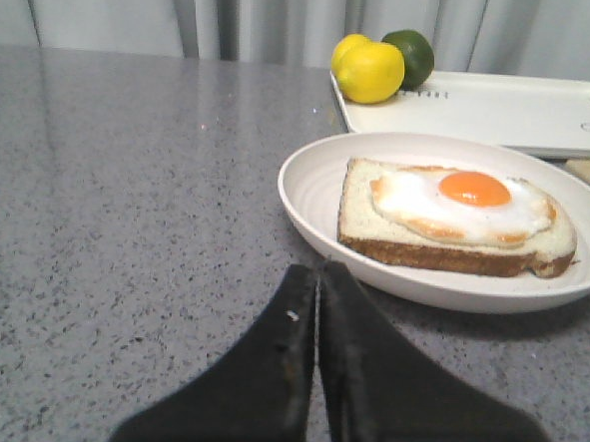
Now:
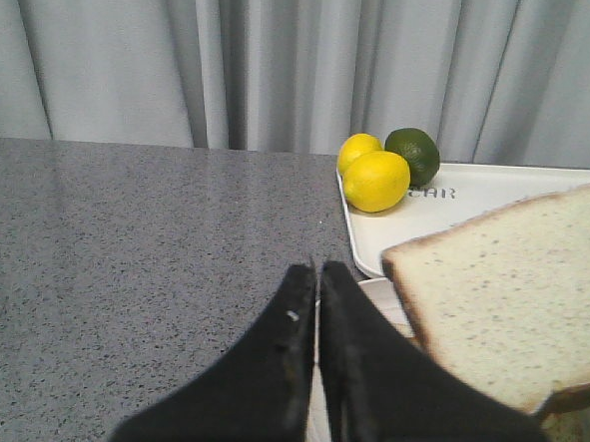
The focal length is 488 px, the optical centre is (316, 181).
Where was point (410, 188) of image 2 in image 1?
[404, 87]
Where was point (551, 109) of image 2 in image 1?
[544, 26]
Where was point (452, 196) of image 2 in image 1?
[446, 97]
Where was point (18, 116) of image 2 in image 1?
[5, 20]
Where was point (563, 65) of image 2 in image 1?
out of view
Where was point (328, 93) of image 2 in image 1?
[322, 1]
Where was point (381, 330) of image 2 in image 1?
on the gripper
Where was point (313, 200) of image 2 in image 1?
[307, 95]
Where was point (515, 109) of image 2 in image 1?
[509, 22]
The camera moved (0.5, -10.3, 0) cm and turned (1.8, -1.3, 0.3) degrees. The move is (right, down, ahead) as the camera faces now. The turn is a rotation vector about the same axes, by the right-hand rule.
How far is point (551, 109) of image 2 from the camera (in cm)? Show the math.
Same point in image 1: (544, 26)
Lens distortion: small
Without the rotation = (544, 26) rotated by (-1.8, 1.3, -0.3) degrees = (555, 40)
Parallax in y = 40 - 109 = -69 px
Pixels from centre = 40 - 181 = -141 px
Depth = (focal length × move down - pixels from centre × move ahead) / parallax = (488 × (-10.3) - (-141) × 0) / (-69) = (-5026.4 - 0) / (-69) = -5026.4 / (-69) = 72.8 cm
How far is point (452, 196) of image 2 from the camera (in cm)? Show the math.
Same point in image 1: (446, 97)
Lens distortion: small
Without the rotation = (446, 97) rotated by (-1.8, 1.3, -0.3) degrees = (457, 112)
Parallax in y = 112 - 196 = -84 px
Pixels from centre = 112 - 181 = -69 px
Depth = (focal length × move down - pixels from centre × move ahead) / parallax = (488 × (-10.3) - (-69) × 0) / (-84) = (-5026.4 - 0) / (-84) = -5026.4 / (-84) = 59.8 cm
